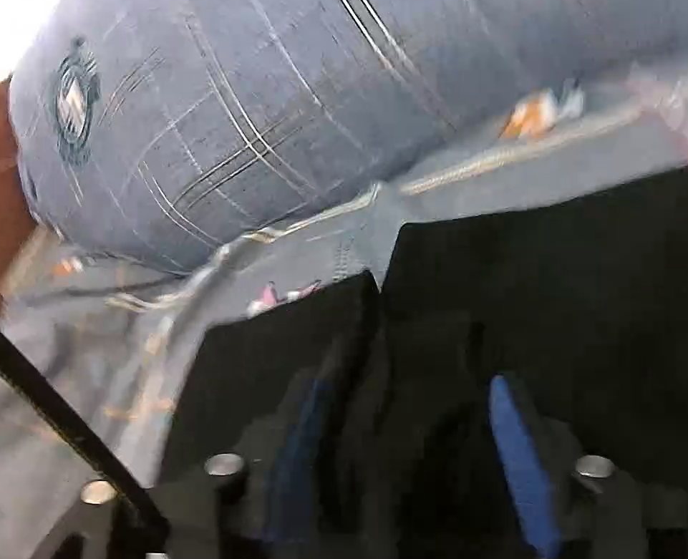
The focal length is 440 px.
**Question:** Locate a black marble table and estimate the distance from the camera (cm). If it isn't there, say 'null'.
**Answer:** null

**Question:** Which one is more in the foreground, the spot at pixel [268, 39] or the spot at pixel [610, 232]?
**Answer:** the spot at pixel [610, 232]

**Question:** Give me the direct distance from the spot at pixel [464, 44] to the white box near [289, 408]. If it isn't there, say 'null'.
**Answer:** null

